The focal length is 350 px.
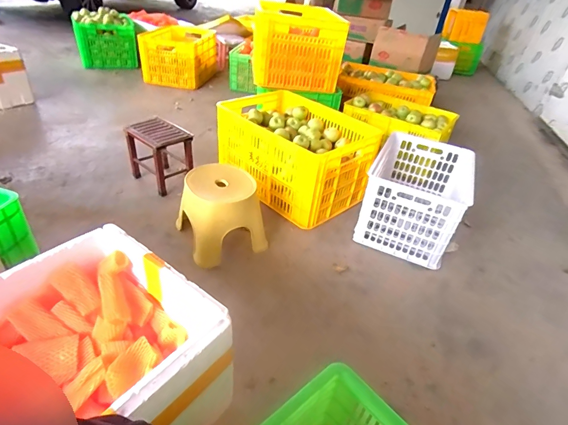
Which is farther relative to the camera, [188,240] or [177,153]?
[177,153]

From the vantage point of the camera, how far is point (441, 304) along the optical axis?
108.3cm

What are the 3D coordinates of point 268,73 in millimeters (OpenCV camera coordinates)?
(-75, -682, 1697)

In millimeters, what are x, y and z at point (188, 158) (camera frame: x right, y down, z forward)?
(-400, -225, 1451)

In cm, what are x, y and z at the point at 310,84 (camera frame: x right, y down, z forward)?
(13.1, -64.2, 174.4)

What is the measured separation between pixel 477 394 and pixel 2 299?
1086 mm

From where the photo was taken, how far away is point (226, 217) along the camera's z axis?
1114 mm

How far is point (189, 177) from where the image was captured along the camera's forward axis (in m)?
1.178

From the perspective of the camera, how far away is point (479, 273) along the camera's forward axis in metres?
1.231

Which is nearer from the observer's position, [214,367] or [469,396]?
[214,367]

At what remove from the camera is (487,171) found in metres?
1.797

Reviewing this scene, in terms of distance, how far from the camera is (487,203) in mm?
1543

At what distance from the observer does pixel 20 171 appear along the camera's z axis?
1483 mm

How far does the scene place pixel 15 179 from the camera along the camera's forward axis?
143.2 cm

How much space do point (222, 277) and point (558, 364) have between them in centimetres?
97.6

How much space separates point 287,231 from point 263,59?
88.6cm

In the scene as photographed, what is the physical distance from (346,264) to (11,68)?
6.467 ft

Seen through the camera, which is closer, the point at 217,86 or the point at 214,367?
the point at 214,367

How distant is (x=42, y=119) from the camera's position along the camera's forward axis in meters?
1.782

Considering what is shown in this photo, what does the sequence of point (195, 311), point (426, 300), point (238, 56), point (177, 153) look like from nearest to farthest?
point (195, 311)
point (426, 300)
point (177, 153)
point (238, 56)

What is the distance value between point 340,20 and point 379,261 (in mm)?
1214

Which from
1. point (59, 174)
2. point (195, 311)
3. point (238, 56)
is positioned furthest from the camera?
point (238, 56)

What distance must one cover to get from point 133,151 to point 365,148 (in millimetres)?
958
